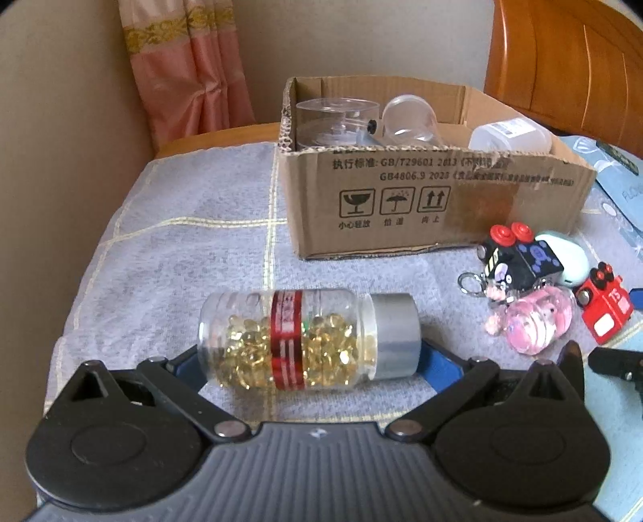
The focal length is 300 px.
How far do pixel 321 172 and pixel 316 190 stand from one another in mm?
11

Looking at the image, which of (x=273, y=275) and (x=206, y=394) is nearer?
(x=206, y=394)

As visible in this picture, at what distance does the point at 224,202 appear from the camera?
0.773ft

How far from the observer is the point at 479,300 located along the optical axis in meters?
0.170

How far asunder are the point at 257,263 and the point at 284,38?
2.610ft

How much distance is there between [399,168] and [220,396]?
149 mm

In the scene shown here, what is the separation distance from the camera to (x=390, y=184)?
15.6 centimetres

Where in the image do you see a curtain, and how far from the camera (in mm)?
(189, 72), 451 mm

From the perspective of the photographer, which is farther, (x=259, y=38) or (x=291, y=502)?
(x=259, y=38)

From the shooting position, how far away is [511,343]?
5.54 inches

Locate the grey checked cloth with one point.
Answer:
(181, 241)

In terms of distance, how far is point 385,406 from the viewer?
0.130 m

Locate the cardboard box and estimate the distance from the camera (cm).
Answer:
(402, 209), 17.0 cm

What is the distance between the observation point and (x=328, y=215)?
6.64 inches

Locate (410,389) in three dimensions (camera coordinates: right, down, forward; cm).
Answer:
(4.6, 5.9, 13.5)

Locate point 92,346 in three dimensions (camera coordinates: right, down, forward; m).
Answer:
(-0.140, 0.048, 0.143)

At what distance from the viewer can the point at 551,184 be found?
0.525ft

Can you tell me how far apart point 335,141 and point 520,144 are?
16.5 cm

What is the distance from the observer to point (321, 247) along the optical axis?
0.611ft

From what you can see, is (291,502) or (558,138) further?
(558,138)
